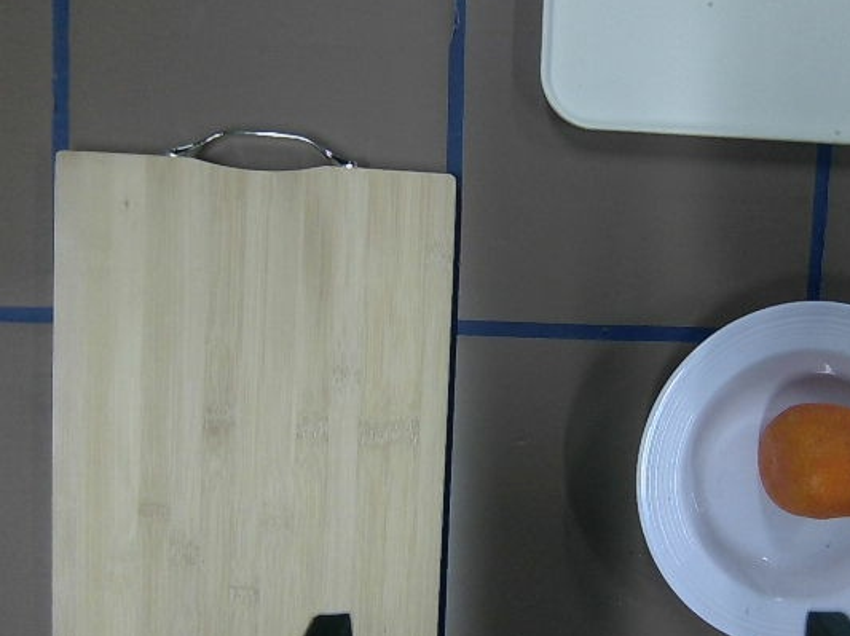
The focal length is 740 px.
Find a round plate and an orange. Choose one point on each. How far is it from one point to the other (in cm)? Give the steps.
Round plate: at (745, 563), depth ≈ 48.8 cm
Orange: at (823, 453), depth ≈ 43.0 cm
Offset across the image ≈ 8.5 cm
Depth offset = 48.8 - 43.0 = 5.8 cm
Straight-line distance = √(offset across the image² + depth offset²) = √(8.5² + 5.8²) = 10.3 cm
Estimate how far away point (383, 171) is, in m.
0.46
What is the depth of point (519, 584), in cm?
49.3
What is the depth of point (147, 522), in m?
0.46
